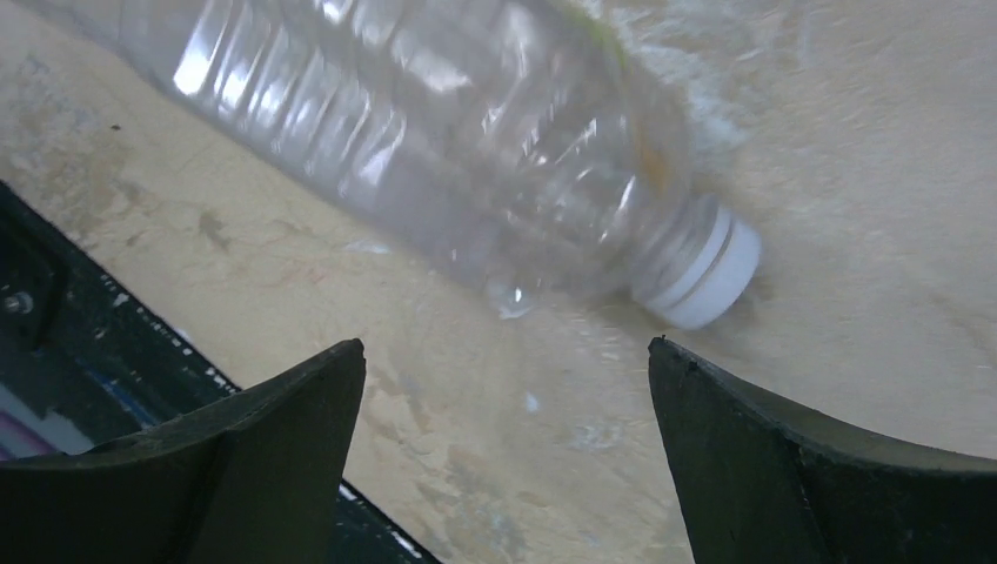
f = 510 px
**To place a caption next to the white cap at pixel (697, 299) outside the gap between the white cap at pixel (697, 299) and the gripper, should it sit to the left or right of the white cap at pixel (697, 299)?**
right

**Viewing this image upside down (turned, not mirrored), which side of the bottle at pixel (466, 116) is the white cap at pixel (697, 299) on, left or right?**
left

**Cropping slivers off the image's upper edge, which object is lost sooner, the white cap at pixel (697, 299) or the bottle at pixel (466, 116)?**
the bottle

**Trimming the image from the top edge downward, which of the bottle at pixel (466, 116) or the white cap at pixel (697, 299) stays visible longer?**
the white cap

